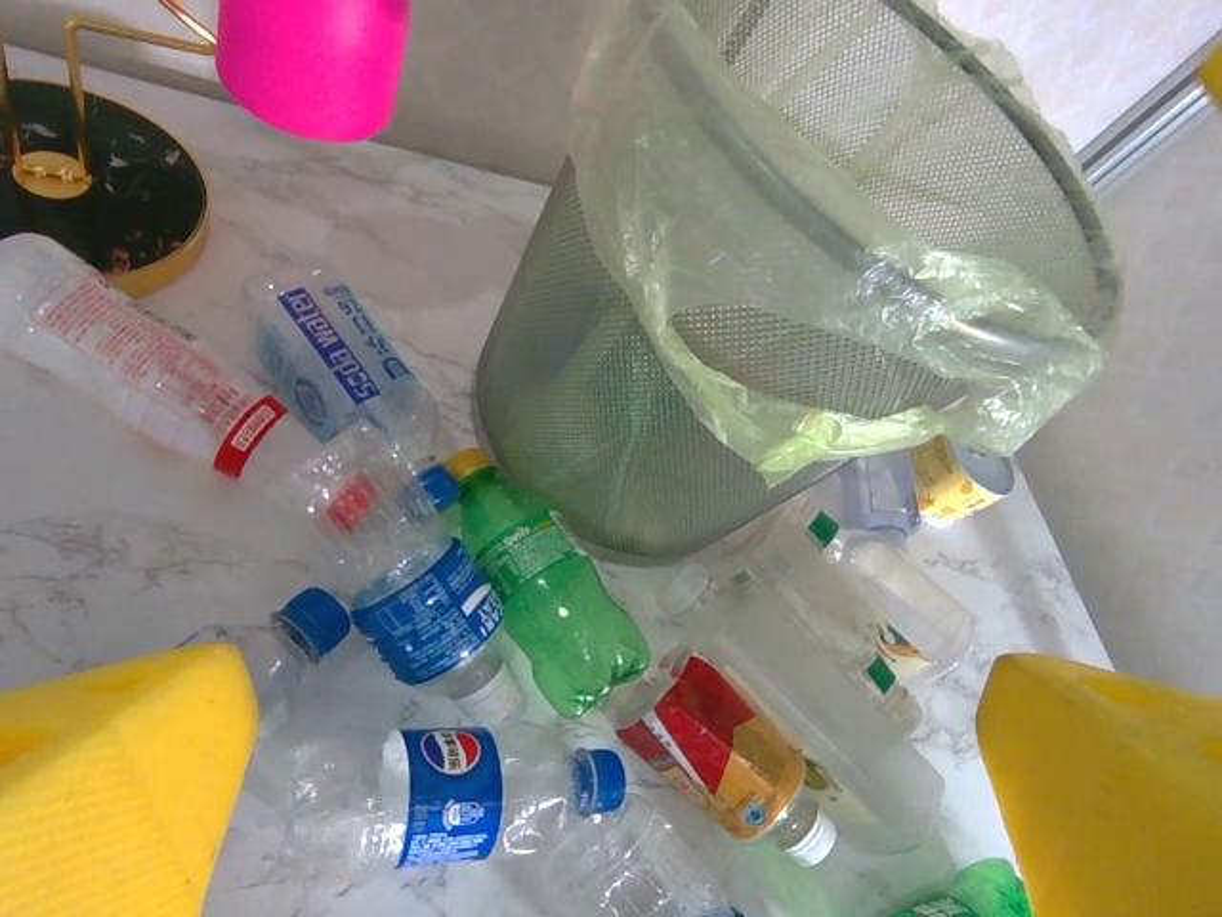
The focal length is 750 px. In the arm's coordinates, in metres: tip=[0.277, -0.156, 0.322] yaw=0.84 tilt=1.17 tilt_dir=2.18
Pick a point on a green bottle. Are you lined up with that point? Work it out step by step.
Green bottle: at (583, 644)
Going straight down, the gripper lands at: (285, 873)
Gap right in the image ≈ 0.114 m
Gap up in the image ≈ 0.106 m
Image right, in the arm's axes = (cos(yaw), sin(yaw)) = (cos(0.84), sin(0.84)) = (0.667, 0.745)
Image up, in the arm's axes = (-sin(yaw), cos(yaw)) = (-0.745, 0.667)
Move = gap right × image right + gap up × image up = 0.114 × (0.667, 0.745) + 0.106 × (-0.745, 0.667) = (-0.003, 0.156) m
New position = tip + move = (0.277, -0.156) + (-0.003, 0.156) = (0.274, 0.000) m
Length of the move = √((-0.003)² + 0.156²) = 0.156 m
Lined up (within 0.02 m)? 0.156 ≥ 0.02, so no
